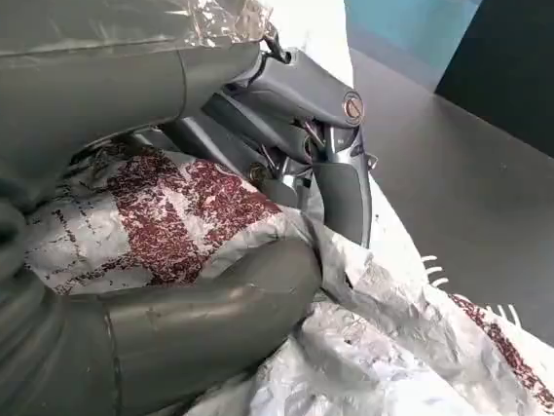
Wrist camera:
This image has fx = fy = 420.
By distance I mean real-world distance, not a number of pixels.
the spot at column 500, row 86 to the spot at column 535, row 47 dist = 30 millimetres
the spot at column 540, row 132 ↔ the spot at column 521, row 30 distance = 67 millimetres
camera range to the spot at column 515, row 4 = 233 millimetres
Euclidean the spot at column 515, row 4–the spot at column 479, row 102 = 63 millimetres
